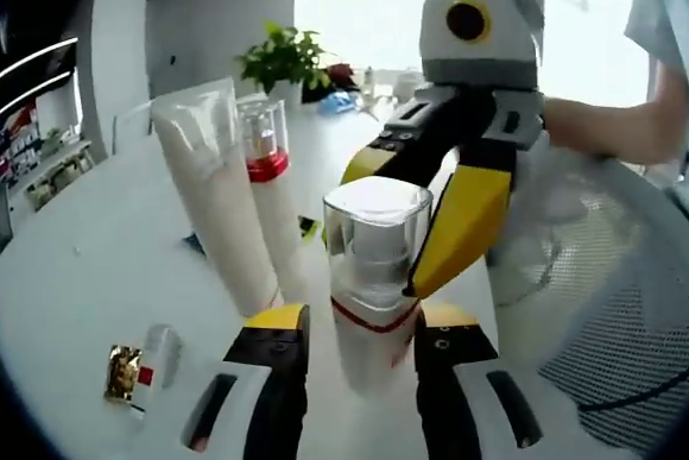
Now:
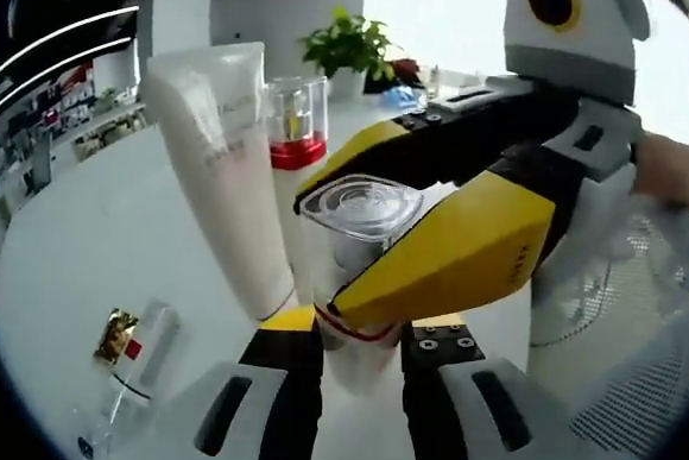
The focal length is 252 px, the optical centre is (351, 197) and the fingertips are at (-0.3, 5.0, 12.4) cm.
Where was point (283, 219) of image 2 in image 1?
[263, 224]
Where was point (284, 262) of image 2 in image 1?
[268, 263]
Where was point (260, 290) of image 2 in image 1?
[254, 291]
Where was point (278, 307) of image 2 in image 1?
[267, 306]
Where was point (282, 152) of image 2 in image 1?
[255, 168]
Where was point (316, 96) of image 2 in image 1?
[276, 118]
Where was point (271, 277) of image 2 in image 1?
[261, 278]
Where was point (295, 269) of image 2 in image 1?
[277, 268]
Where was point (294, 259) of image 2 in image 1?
[276, 260]
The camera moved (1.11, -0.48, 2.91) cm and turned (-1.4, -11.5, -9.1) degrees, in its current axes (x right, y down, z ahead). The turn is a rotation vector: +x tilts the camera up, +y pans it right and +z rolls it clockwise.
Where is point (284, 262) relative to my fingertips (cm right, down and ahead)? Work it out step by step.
Match in image 1: (268, 263)
Lens distortion: too large to triangulate
Estimated depth: about 14.8 cm
Right of the camera: about -4.1 cm
Down from the camera: about 4.0 cm
From the fingertips = (right, down, depth) - fingertips = (-4.1, 4.0, 14.8) - (-0.3, 5.0, 12.4) = (-3.8, -1.0, 2.4) cm
Would the fingertips close on that exact spot? no
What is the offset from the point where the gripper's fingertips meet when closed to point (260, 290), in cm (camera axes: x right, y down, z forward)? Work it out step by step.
Match in image 1: (254, 291)
Lens distortion: too large to triangulate
Estimated depth: about 13.0 cm
Right of the camera: about -5.2 cm
Down from the camera: about 5.3 cm
From the fingertips = (right, down, depth) - fingertips = (-5.2, 5.3, 13.0) - (-0.3, 5.0, 12.4) = (-4.9, 0.3, 0.6) cm
Would the fingertips close on that exact spot? maybe
